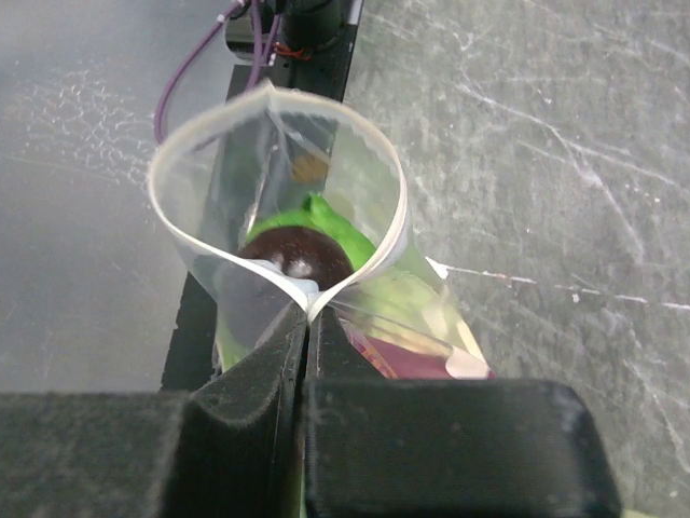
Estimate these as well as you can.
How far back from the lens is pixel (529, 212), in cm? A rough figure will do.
~46 centimeters
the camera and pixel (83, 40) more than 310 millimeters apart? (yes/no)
yes
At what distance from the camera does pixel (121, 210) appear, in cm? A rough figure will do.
~49 centimeters
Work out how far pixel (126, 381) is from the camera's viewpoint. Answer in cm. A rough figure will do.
~45 centimeters
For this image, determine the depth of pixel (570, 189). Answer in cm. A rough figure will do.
~47 centimeters
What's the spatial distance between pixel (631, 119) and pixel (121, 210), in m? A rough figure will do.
~0.54 meters
